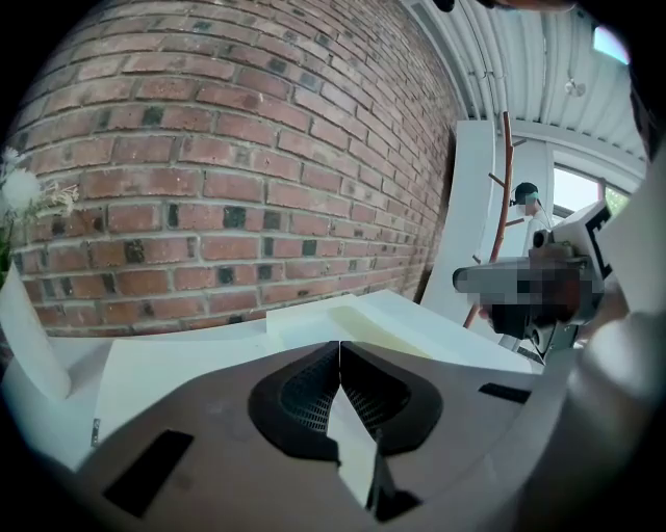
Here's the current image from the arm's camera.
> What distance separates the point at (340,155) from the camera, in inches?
roughly 14.2 in
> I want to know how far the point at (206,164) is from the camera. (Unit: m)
roughly 0.197 m
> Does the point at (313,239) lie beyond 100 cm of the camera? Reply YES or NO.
NO
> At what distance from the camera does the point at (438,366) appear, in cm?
roughly 5.5 cm
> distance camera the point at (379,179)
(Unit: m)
roughly 0.479 m
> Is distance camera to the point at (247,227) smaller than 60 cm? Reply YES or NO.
YES
